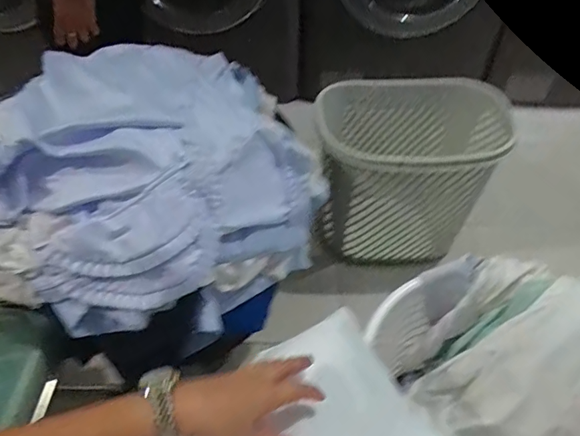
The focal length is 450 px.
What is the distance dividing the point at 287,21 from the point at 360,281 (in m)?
0.928

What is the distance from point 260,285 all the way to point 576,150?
4.223ft

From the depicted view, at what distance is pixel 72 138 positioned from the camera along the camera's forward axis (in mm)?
611

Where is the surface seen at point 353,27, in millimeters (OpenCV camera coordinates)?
(220, -656, 1568)

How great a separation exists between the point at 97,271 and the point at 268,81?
123.4 centimetres

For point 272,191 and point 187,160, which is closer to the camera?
point 187,160

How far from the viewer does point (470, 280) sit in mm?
811

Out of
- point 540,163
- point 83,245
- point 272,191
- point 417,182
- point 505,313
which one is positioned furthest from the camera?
point 540,163

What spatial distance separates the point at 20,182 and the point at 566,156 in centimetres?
156.9

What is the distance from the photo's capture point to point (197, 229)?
0.615m

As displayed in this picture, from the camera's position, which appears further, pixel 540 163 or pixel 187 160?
pixel 540 163

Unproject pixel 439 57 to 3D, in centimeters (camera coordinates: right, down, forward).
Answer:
(52.5, -56.5, 159.9)

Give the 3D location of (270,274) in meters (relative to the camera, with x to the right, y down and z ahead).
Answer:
(-0.032, 0.094, 0.754)

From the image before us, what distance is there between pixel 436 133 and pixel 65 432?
1136 millimetres

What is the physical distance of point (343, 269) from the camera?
1238mm

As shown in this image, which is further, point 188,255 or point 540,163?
point 540,163

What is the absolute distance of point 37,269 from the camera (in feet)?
1.978

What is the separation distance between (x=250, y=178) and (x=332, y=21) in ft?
3.627

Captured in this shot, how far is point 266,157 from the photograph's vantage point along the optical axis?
708mm

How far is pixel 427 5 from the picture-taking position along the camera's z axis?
1.415 meters

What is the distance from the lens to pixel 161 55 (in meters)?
0.894

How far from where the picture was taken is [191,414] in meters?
0.386

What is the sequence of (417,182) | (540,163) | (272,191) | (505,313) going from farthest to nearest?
1. (540,163)
2. (417,182)
3. (505,313)
4. (272,191)
